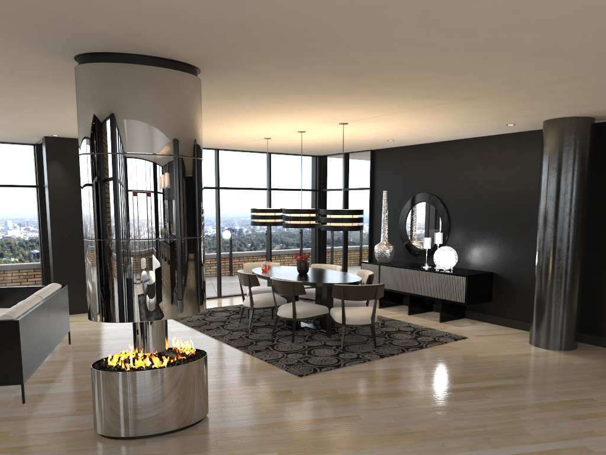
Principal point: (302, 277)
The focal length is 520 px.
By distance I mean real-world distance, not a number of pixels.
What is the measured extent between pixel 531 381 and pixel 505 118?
3.00 meters

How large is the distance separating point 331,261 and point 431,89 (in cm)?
632

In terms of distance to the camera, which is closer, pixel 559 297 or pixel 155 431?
pixel 155 431

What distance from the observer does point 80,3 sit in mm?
2639

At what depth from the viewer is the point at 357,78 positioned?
4186 millimetres

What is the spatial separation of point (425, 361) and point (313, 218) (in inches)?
98.0

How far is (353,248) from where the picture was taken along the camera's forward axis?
400 inches

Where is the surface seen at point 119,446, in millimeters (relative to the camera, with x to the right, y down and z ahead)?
(-1329, 1220, 3779)

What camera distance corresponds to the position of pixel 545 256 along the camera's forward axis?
6.28m

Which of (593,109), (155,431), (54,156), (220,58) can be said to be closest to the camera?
(220,58)

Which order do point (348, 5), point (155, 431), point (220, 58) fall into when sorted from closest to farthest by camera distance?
1. point (348, 5)
2. point (220, 58)
3. point (155, 431)

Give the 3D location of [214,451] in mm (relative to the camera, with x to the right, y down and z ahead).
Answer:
(-627, 1232, 3701)

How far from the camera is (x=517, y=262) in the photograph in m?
7.34

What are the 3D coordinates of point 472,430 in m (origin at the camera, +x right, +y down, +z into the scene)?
(1.32, 1.19, 4.07)

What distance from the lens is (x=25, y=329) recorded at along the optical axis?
4668mm

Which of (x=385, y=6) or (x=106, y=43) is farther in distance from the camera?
(x=106, y=43)

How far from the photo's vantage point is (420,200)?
8.66 m

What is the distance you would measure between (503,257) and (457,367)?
8.42 feet

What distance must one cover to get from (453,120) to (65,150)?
223 inches

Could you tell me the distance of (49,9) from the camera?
8.92 feet

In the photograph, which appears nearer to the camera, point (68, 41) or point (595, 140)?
point (68, 41)

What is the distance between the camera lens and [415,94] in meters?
4.78

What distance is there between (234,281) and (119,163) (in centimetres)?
646
